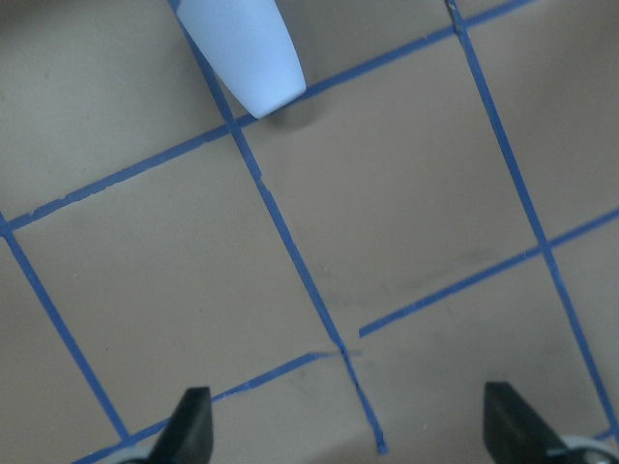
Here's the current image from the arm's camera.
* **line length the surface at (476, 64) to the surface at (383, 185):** 14.8 cm
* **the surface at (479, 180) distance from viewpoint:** 45.2 cm
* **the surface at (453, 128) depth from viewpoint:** 44.3 cm
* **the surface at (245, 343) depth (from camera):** 45.6 cm
